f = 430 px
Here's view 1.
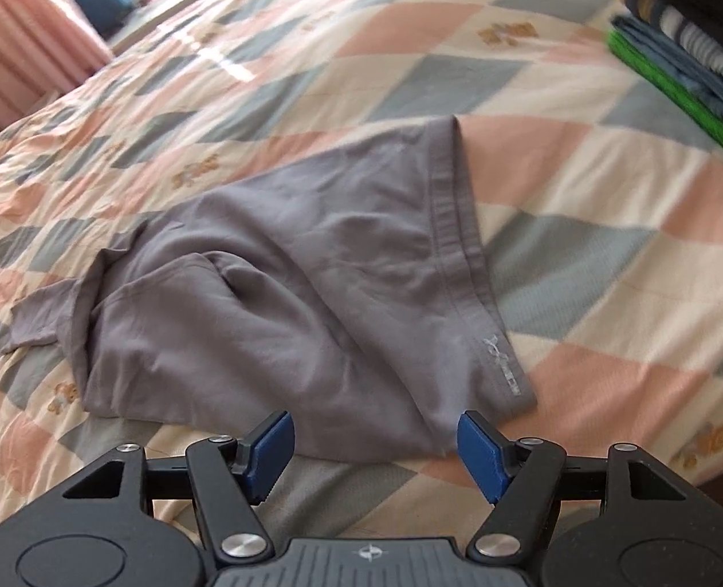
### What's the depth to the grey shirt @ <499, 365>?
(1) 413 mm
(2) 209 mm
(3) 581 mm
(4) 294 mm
4

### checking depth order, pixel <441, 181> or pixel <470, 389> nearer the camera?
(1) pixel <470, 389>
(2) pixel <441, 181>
1

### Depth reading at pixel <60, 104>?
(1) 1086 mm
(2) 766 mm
1

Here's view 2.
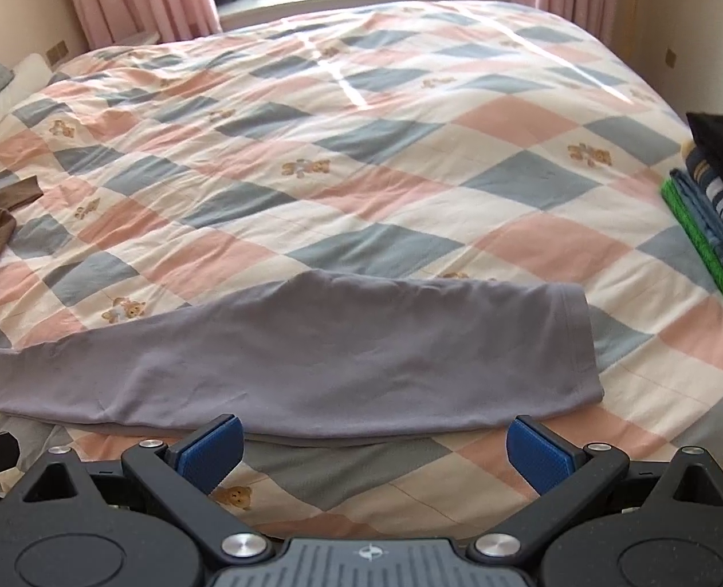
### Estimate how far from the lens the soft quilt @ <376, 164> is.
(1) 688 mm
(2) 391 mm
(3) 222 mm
1

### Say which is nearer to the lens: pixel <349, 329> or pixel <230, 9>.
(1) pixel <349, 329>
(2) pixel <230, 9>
1

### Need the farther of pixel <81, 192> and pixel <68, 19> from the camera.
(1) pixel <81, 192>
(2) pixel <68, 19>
2

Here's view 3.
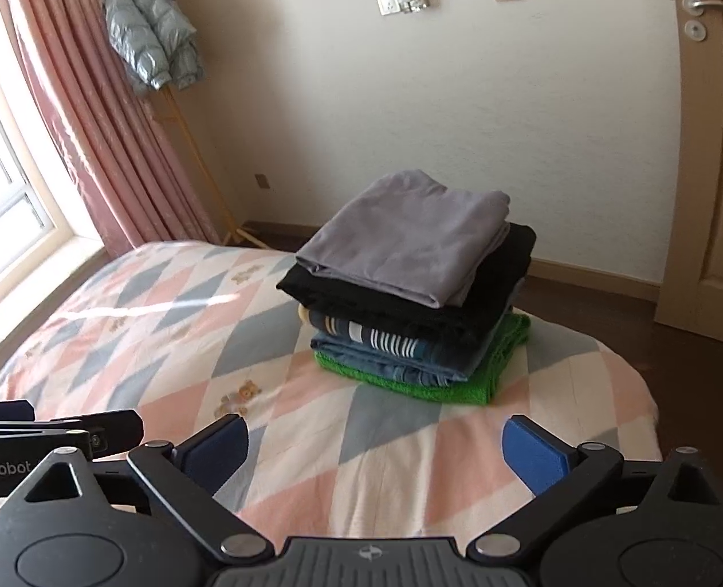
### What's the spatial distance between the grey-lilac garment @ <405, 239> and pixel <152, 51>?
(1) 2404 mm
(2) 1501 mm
2

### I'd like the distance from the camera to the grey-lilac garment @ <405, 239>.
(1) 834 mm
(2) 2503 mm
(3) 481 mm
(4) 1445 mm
3

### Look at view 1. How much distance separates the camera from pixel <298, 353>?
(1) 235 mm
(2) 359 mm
2

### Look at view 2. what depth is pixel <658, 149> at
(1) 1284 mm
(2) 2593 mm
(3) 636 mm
3

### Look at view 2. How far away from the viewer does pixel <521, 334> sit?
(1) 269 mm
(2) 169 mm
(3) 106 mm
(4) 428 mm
4

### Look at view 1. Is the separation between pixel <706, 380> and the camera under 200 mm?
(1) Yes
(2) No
2

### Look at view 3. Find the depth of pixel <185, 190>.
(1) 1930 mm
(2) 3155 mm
1

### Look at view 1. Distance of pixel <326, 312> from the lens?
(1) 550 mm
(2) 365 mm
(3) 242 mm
2

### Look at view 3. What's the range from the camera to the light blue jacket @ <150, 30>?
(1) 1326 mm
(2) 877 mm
1

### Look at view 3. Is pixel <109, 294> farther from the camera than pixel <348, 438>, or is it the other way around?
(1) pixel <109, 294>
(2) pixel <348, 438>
1

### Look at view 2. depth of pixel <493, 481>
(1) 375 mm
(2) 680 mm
1

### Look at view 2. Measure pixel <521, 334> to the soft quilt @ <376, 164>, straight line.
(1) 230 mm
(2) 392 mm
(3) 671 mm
2

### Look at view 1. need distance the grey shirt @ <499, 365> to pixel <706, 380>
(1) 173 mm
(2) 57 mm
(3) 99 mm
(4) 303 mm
1

